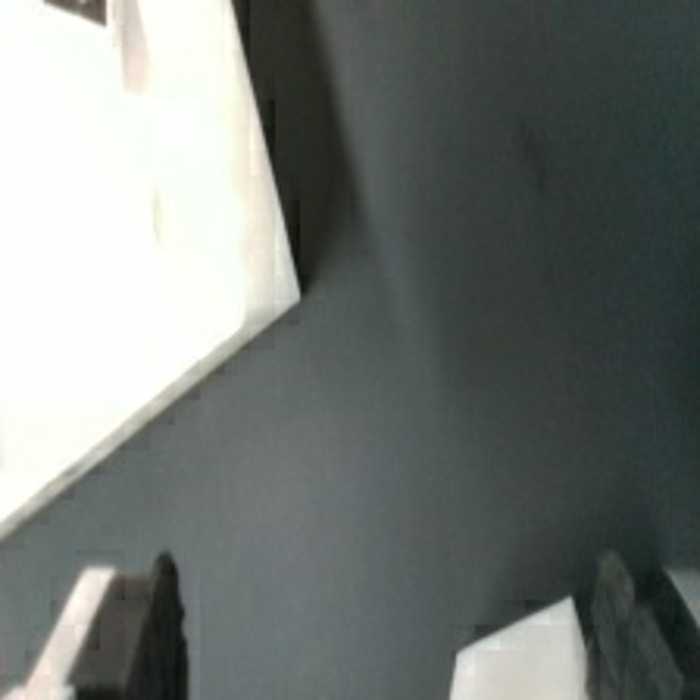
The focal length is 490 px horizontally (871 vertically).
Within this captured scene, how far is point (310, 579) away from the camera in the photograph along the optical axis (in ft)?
0.482

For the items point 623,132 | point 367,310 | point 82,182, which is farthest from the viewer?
point 82,182

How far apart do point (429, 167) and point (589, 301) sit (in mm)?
42

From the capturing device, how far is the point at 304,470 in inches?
5.69

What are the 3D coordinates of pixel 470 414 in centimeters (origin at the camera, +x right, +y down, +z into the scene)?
(3.0, 1.0, 12.7)

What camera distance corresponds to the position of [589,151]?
0.371 feet

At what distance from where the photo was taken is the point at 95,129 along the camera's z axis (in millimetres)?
157

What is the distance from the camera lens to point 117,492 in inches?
6.68

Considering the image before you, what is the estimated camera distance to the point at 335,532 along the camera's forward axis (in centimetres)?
14.3

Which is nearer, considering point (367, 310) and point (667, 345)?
point (667, 345)

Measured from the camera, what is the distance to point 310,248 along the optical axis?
0.138m

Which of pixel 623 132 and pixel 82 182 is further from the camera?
pixel 82 182

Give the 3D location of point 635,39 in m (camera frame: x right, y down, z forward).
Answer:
(0.061, -0.038, 0.108)

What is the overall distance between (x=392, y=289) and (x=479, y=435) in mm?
31

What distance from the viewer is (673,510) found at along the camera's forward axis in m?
0.113

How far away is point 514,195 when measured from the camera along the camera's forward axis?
4.69 inches

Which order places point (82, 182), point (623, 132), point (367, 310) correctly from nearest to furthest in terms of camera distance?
point (623, 132), point (367, 310), point (82, 182)

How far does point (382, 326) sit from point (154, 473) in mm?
84

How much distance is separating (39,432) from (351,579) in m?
0.119

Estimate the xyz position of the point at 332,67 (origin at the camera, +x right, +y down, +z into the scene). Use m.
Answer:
(-0.006, -0.042, 0.132)

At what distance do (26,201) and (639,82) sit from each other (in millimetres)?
186

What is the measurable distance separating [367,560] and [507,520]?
39 mm

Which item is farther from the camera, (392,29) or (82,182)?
(82,182)
